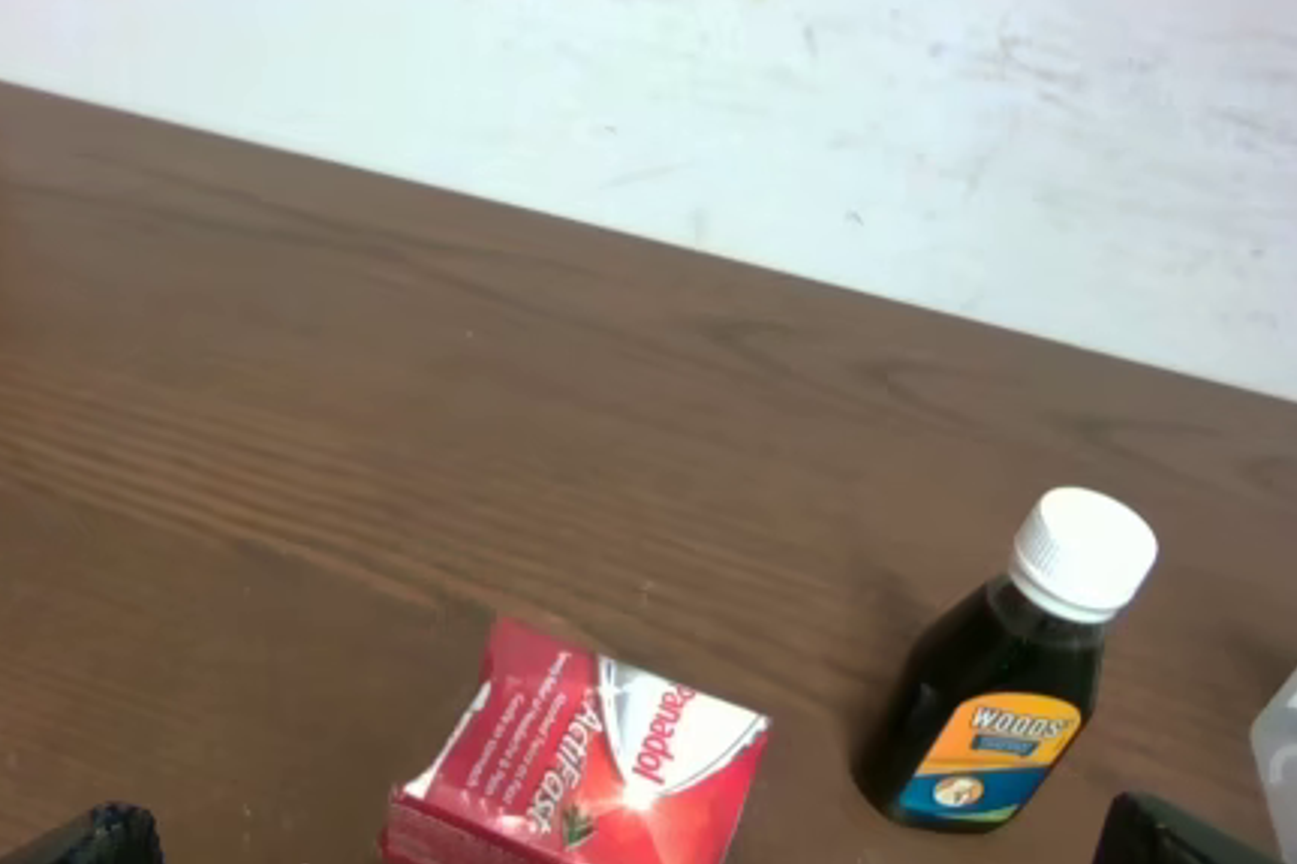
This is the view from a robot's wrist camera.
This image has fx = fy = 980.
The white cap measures 1.2 inches across.
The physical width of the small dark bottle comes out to 1.8 inches.
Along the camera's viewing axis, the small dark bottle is 10.5 inches out.
